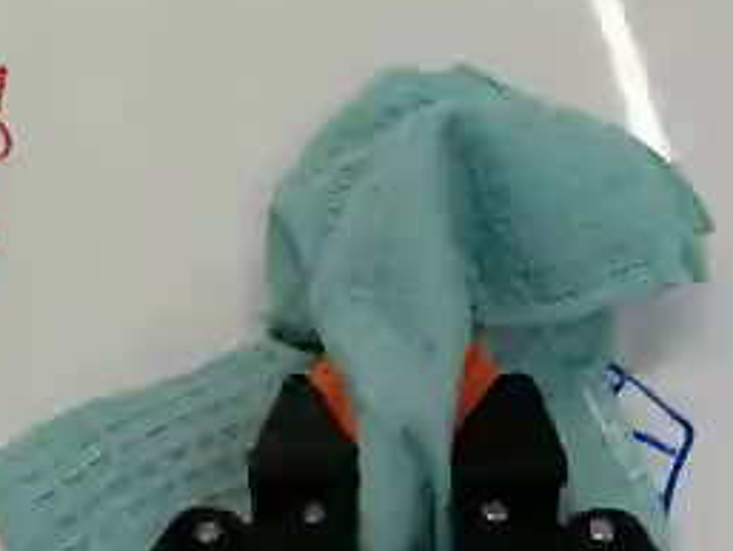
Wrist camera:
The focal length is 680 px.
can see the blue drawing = yes
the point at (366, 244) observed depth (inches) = 6.9
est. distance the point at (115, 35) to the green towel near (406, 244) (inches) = 7.1
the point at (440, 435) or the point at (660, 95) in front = point at (440, 435)
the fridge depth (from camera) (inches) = fridge not visible
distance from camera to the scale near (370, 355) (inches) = no scale visible
